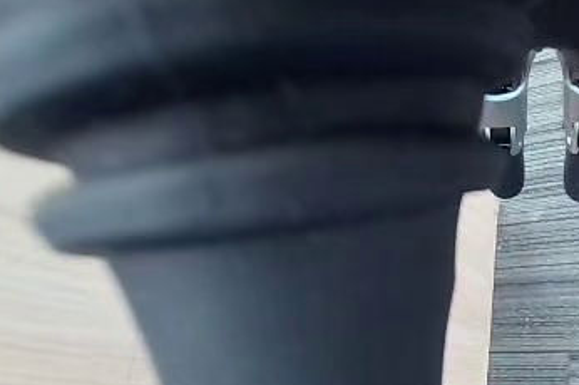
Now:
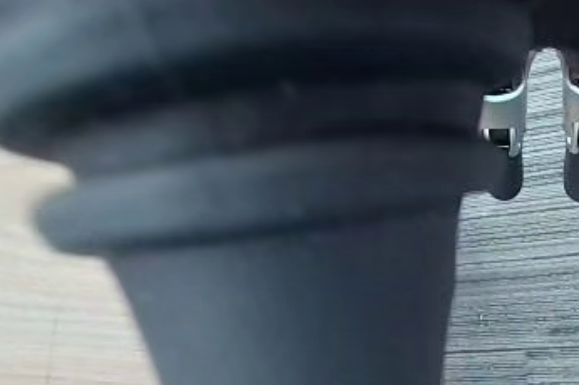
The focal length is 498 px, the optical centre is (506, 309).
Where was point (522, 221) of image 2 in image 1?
[571, 226]
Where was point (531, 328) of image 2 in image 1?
[574, 332]
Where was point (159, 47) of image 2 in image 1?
on the gripper
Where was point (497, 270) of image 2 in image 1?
[544, 273]
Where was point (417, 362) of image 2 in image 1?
on the gripper
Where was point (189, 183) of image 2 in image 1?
on the gripper
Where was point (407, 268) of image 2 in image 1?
on the gripper
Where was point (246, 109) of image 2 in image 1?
on the gripper
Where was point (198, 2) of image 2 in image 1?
on the gripper
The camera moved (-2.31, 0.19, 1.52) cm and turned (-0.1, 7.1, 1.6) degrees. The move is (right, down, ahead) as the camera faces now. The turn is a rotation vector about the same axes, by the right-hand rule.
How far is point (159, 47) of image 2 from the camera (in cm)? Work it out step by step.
Same point in image 1: it moves with the camera, so can't triangulate
Depth ≈ 4.0 cm
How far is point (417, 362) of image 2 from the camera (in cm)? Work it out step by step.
Same point in image 1: it moves with the camera, so can't triangulate
Depth ≈ 6.1 cm
